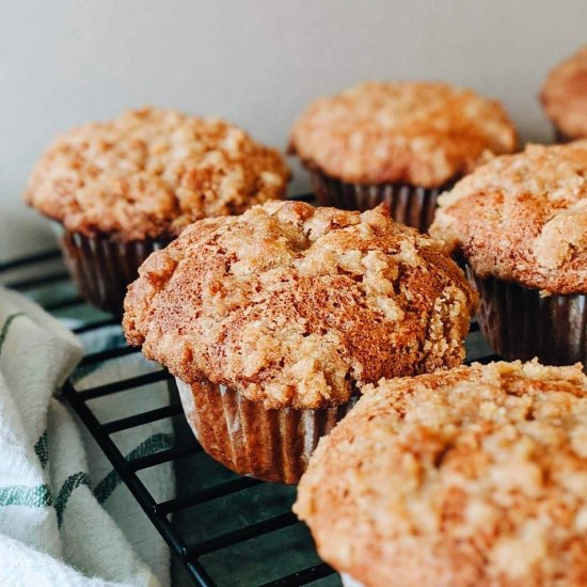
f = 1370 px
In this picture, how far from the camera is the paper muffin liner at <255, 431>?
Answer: Roughly 318 millimeters.
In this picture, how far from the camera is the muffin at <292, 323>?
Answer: Roughly 300 millimeters.
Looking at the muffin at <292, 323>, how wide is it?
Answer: Roughly 74 millimeters.
